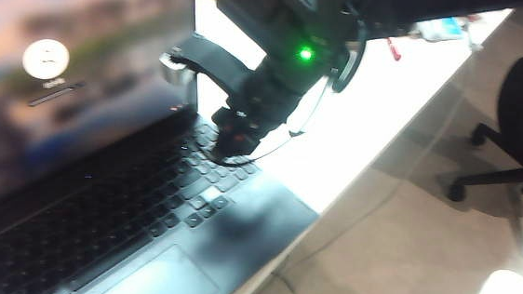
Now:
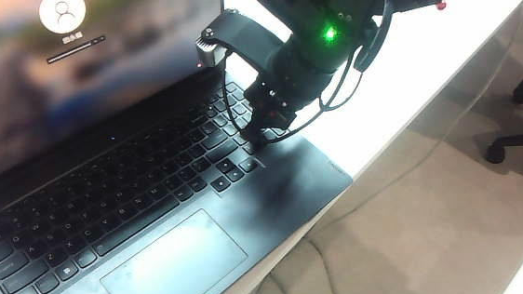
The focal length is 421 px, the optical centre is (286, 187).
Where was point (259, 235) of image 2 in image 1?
[229, 271]
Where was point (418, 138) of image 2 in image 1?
[382, 176]
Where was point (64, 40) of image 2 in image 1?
[46, 85]
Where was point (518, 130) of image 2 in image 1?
[477, 170]
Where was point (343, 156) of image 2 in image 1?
[310, 193]
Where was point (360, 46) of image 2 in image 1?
moved
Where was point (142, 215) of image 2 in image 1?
[116, 251]
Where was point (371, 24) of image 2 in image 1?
moved
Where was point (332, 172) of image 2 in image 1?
[301, 209]
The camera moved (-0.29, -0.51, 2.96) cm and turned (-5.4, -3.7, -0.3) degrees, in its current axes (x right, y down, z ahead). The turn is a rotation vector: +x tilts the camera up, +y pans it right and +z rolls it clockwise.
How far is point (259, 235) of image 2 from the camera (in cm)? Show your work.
In image 1: (229, 271)
Lens distortion: small
Without the rotation = (229, 271) rotated by (5.4, 3.7, 0.3) degrees = (257, 230)
Disparity in y = 230 − 235 = -5 px, too small to triangulate
Estimated depth ≈ 44.7 cm
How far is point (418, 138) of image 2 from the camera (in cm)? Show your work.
In image 1: (382, 176)
Lens distortion: small
Without the rotation = (382, 176) rotated by (5.4, 3.7, 0.3) degrees = (412, 136)
Disparity in x = 412 − 418 = -6 px, too small to triangulate
Estimated depth ≈ 159.7 cm
